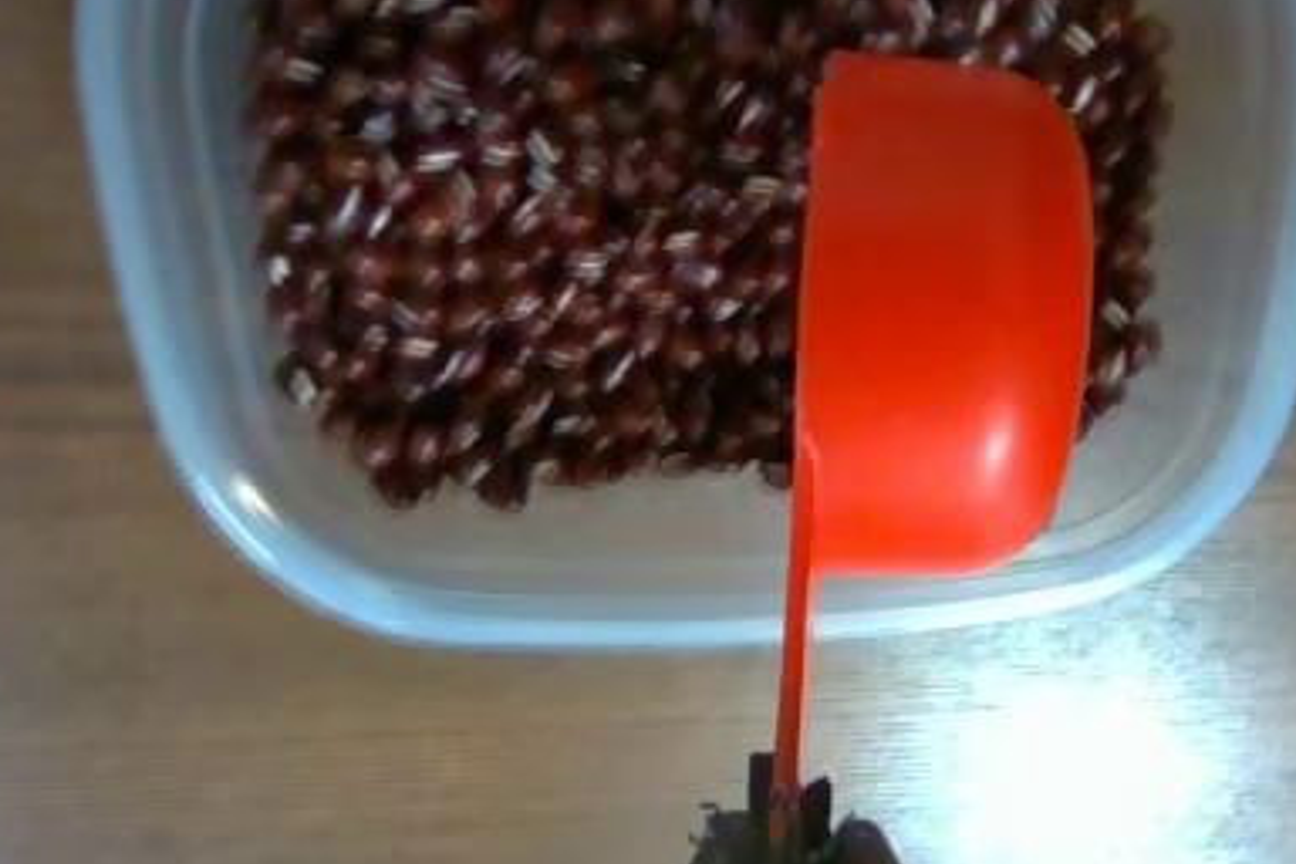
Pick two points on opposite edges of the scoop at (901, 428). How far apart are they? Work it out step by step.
Physical size ≈ 2.6 cm
Endpoints: (794, 421), (1070, 440)
Size in the image = √((1070 − 794)² + (440 − 421)²) = 277 px
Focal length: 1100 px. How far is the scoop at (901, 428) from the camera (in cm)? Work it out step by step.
Depth = focal length × physical size ÷ size in the image = 1100 × 2.6 ÷ 277 = 10.3 cm
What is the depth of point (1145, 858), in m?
0.288
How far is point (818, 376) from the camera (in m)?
0.099
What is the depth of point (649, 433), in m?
0.185
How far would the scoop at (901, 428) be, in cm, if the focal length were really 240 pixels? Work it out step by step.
Depth = focal length × physical size ÷ size in the image = 240 × 2.6 ÷ 277 = 2.3 cm
